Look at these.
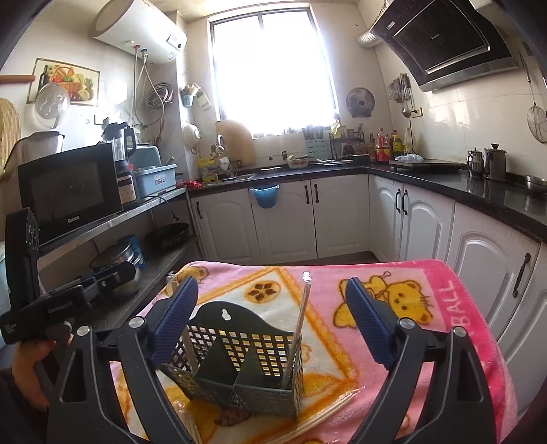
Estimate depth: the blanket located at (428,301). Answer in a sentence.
I'd estimate 0.33 m.
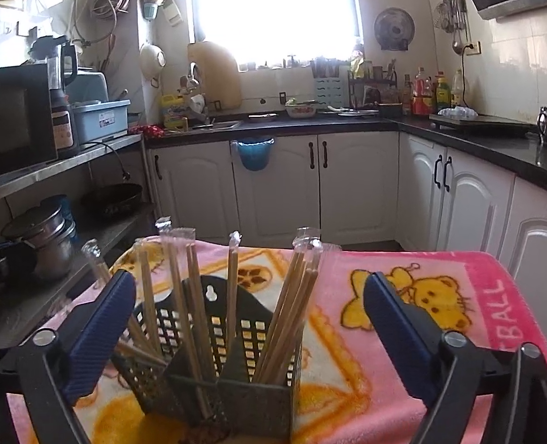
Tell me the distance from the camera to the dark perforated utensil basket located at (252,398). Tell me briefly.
0.23 m, roughly.
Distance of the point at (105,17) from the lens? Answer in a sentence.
That's 1.24 m.
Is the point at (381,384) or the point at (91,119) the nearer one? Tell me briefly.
The point at (381,384), by the look of it.
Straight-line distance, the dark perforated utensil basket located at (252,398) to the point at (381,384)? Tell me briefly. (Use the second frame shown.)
Estimated: 0.17 m.
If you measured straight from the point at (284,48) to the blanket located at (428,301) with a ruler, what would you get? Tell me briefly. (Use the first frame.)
Roughly 2.34 m.
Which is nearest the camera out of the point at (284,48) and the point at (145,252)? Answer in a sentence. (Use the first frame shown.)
That's the point at (145,252).
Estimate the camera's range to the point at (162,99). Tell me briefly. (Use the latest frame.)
About 1.76 m from the camera.
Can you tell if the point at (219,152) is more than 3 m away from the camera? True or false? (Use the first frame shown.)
False
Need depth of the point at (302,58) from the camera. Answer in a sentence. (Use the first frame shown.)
It's 1.60 m away.
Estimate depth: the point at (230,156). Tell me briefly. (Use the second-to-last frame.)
Somewhere near 1.82 m.
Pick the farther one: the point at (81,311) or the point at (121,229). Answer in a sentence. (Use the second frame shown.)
The point at (121,229) is farther.
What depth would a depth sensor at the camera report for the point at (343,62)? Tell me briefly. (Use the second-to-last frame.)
1.50 m from the camera.
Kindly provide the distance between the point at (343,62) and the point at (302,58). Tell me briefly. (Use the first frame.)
~0.41 m
